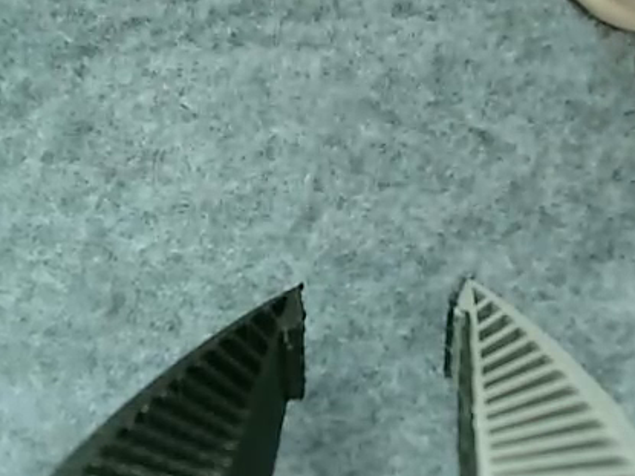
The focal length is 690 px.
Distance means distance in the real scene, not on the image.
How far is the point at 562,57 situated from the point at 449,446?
2.84 inches

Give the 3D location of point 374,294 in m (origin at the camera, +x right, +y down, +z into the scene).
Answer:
(0.010, 0.010, 0.127)

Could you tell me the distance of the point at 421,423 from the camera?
0.125 meters

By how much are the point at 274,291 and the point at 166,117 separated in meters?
0.040

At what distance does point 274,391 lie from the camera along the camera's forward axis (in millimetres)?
109

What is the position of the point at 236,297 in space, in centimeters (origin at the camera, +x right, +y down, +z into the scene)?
(-1.5, 1.1, 13.1)

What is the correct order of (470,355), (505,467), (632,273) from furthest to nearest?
1. (632,273)
2. (470,355)
3. (505,467)

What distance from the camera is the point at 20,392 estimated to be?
0.138 m

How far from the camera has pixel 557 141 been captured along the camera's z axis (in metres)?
0.122

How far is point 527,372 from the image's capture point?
0.091 meters

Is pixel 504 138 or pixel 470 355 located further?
pixel 504 138

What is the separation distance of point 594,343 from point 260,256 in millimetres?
62

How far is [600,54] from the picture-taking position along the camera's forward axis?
120 millimetres

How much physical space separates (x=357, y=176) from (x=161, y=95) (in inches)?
1.63

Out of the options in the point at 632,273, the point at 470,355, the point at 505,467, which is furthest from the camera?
the point at 632,273

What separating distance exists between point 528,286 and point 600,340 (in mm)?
15

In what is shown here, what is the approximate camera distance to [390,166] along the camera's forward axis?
0.127 metres

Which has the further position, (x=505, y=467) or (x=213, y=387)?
(x=213, y=387)

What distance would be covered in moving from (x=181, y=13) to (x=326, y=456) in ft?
0.289

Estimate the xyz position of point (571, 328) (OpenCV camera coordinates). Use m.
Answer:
(0.044, 0.016, 0.121)

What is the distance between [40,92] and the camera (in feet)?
0.454

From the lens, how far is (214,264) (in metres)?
0.132
